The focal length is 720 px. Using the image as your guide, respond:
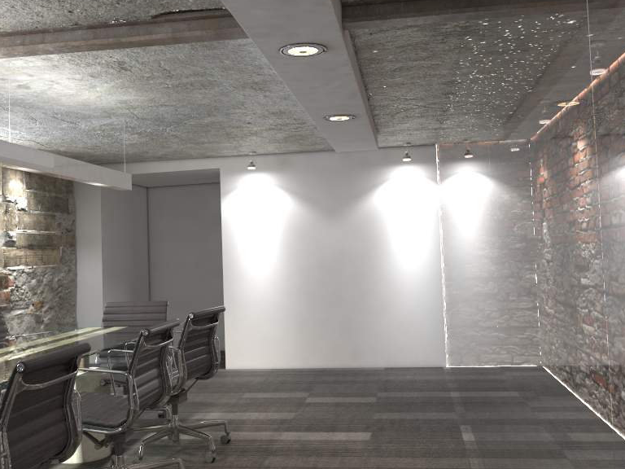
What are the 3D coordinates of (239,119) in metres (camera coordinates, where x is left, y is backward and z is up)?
(0.54, -5.34, 0.86)

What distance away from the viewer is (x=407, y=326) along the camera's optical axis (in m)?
7.06

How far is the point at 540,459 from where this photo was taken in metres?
1.84

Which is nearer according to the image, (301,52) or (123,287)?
(301,52)

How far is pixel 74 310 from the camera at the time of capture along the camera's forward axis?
24.4 ft

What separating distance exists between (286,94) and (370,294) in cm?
302

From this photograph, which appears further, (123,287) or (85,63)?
(123,287)

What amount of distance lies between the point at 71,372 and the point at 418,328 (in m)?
4.77

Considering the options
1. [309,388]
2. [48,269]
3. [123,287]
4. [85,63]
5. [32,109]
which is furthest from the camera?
[123,287]

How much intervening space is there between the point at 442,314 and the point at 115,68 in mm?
4300

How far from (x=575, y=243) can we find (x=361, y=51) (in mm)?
2502

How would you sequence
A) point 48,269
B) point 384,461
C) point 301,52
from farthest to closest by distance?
point 48,269 → point 384,461 → point 301,52

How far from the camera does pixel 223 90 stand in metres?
4.38

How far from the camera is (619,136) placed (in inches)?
40.5

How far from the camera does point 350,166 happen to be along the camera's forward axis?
7.16 metres

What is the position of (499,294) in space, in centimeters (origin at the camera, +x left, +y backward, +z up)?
(-65, -253, -21)

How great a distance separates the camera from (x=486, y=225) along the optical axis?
284 centimetres

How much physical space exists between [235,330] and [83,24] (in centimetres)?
465

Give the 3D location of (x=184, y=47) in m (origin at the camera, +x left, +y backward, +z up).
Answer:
(0.62, -3.44, 0.90)

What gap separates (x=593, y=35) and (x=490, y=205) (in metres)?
1.56

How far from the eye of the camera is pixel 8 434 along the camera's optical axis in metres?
2.33

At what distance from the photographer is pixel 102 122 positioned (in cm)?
524

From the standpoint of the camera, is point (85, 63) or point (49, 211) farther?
point (49, 211)
